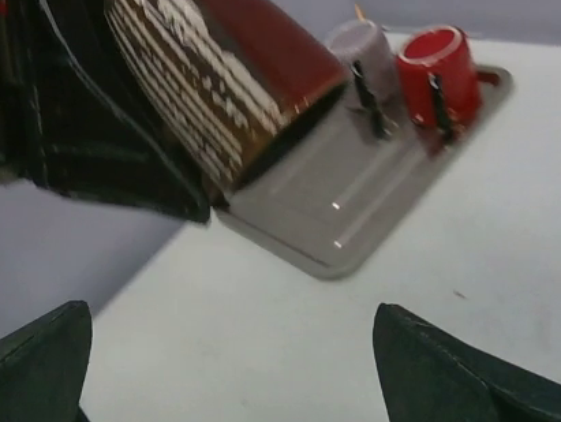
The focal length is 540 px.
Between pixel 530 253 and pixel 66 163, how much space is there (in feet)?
1.366

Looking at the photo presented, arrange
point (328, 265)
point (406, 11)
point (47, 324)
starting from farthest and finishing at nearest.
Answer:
point (406, 11)
point (328, 265)
point (47, 324)

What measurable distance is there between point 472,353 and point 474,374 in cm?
1.4

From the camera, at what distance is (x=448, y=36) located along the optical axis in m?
0.632

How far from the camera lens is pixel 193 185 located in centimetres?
22.2

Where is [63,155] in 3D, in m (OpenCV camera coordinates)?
(-0.095, -0.025, 0.232)

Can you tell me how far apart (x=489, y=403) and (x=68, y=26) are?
197 millimetres

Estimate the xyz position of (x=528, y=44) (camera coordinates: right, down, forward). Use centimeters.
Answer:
(30.5, -20.3, 69.5)

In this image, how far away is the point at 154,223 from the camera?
0.786 metres

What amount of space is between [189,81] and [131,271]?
64.2 cm

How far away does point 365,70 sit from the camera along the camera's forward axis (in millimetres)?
704

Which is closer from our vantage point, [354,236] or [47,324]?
[47,324]

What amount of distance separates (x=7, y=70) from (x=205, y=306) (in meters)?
0.440

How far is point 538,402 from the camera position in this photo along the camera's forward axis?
81 mm

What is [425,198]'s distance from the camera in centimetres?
58.9

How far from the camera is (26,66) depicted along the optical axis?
0.213 metres

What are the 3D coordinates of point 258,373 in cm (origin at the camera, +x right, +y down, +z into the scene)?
(-2.1, 16.2, 52.8)

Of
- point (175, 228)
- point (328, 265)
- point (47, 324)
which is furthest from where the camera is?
point (175, 228)

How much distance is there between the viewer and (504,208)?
53.9 cm

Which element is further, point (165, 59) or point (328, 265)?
point (328, 265)

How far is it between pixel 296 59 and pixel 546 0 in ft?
2.068

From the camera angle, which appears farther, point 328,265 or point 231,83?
point 328,265

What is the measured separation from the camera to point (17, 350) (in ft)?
0.326
